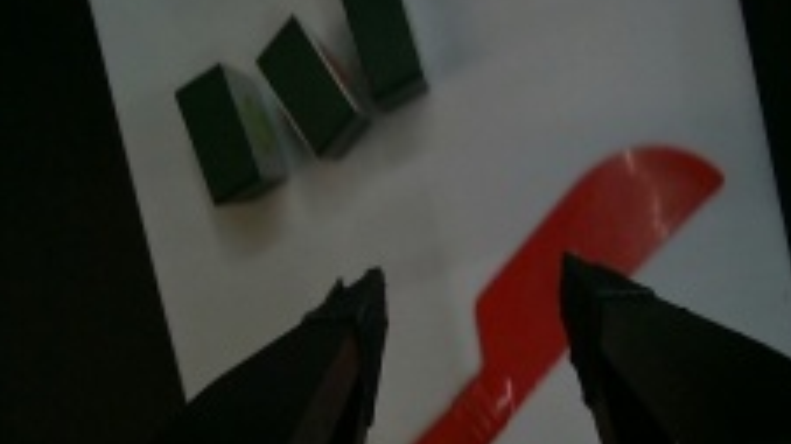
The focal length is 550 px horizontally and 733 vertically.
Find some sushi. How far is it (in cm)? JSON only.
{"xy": [302, 96], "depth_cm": 20.2}
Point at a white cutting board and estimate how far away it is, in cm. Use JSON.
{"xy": [558, 26], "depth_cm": 23.4}
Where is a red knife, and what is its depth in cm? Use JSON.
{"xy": [628, 228], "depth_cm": 23.6}
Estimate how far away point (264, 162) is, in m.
0.213
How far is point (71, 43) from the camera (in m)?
0.240
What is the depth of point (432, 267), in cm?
23.9
